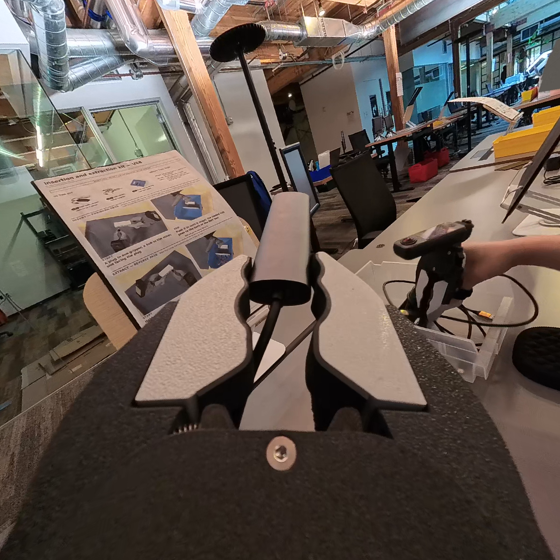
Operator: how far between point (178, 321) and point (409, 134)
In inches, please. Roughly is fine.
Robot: 184
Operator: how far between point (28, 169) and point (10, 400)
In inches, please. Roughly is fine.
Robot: 169
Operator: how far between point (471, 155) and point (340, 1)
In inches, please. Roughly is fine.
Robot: 165
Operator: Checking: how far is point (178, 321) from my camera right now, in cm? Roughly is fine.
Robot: 9
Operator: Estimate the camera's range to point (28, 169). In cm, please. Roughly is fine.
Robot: 460
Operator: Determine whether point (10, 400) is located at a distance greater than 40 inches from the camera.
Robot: Yes
